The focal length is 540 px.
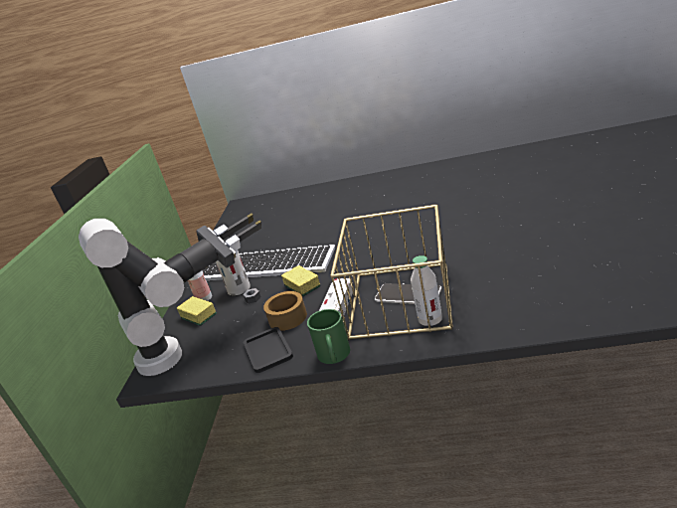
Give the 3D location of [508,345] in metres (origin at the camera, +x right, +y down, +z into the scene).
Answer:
(0.339, 0.183, 1.092)

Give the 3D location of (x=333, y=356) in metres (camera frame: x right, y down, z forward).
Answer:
(-0.010, 0.209, 1.108)

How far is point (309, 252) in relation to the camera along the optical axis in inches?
62.89

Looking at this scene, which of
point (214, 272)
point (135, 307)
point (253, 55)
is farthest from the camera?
point (253, 55)

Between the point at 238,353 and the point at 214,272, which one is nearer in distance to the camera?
the point at 238,353

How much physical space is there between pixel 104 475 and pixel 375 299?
920 millimetres

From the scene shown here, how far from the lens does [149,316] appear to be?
1216 mm

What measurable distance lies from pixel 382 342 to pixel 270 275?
1.596 ft

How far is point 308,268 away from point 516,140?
97.9 cm

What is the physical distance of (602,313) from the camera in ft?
3.648

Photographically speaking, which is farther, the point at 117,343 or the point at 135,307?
the point at 117,343

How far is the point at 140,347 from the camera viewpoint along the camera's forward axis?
49.46 inches

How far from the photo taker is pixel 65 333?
4.744 feet

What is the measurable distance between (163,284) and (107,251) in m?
0.133

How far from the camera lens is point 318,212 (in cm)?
187.7

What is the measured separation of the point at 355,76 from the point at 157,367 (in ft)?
3.941

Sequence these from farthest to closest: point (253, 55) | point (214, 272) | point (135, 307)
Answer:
point (253, 55)
point (214, 272)
point (135, 307)

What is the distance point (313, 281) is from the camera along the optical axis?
142.9cm

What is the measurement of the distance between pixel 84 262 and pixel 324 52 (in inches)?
41.13

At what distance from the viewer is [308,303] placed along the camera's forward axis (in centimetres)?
138.8

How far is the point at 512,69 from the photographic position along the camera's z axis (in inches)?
73.56

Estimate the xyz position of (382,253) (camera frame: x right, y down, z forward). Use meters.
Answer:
(0.123, -0.003, 1.531)
